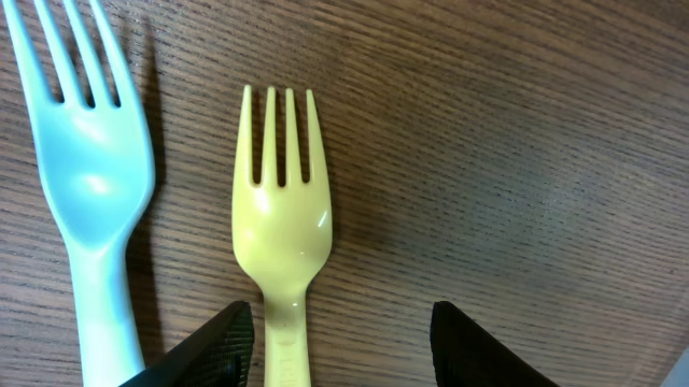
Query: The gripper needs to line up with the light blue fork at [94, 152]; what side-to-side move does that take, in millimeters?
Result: The side-to-side move that centers the gripper on the light blue fork is 59 mm to the left.
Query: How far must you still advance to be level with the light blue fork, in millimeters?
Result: The forward distance from the fingertips along the approach axis to the light blue fork is 8 mm.
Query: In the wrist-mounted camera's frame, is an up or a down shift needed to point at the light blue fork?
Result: To point straight at the light blue fork, the robot's hand shifts in its camera picture up.
